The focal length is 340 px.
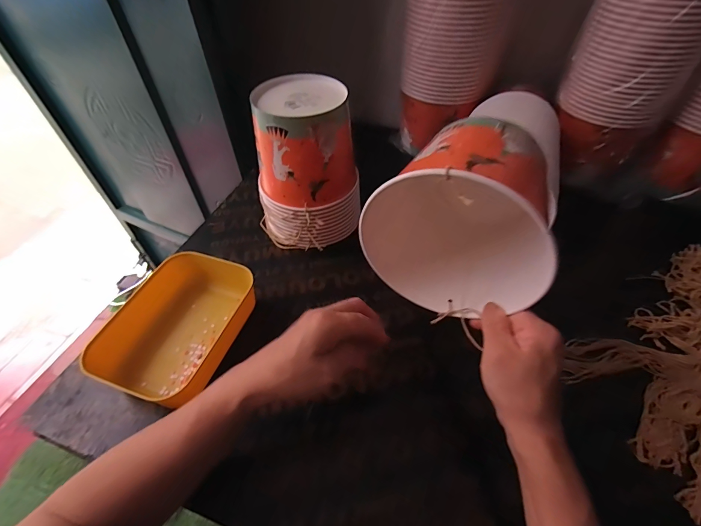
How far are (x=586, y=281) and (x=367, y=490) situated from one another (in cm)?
57.9

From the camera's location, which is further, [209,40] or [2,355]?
[2,355]

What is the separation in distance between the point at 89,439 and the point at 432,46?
72.5cm

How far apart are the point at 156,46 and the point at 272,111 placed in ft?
1.309

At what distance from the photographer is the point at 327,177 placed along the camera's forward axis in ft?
1.581

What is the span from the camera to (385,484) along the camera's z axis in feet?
1.129

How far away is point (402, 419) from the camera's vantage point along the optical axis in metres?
0.383

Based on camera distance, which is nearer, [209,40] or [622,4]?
[622,4]

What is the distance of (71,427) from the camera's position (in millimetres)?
386

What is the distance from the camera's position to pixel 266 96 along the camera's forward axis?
0.471 meters

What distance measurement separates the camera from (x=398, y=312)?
0.482 m

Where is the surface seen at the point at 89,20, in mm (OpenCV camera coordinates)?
(-671, -623, 872)

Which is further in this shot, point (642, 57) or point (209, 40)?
point (209, 40)

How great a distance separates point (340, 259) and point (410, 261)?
18.3 cm

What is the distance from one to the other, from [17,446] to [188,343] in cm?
124.5

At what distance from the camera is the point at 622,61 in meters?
0.497

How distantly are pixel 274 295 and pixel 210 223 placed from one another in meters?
0.214

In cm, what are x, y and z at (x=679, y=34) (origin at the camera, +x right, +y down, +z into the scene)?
(43.5, -30.3, 45.0)

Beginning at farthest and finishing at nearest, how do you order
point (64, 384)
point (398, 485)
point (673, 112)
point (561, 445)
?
point (673, 112) → point (64, 384) → point (398, 485) → point (561, 445)

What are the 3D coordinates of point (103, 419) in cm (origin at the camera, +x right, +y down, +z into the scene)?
(-28.5, 18.1, 39.1)

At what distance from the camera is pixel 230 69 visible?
2.038 ft

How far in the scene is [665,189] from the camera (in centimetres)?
60.0

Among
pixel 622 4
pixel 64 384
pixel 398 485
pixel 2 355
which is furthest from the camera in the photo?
pixel 2 355
